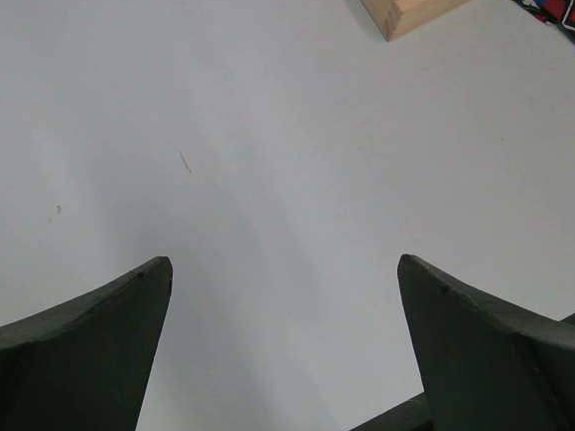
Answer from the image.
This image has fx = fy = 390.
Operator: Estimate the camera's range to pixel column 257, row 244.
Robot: 0.399 metres
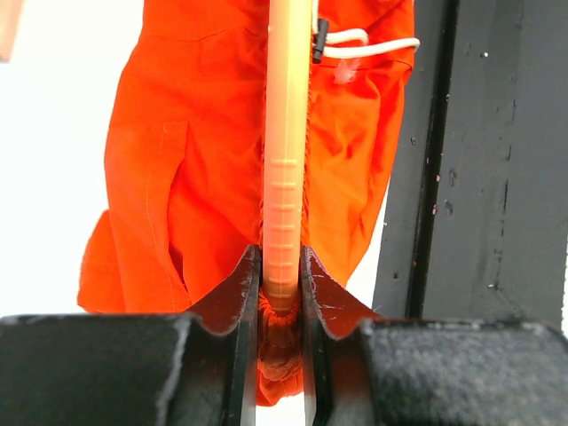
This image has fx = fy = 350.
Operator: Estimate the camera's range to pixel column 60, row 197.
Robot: 0.287 metres
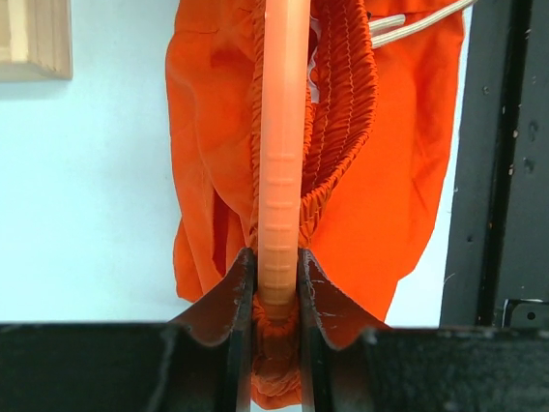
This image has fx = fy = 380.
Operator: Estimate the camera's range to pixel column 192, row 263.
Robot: 0.317 metres
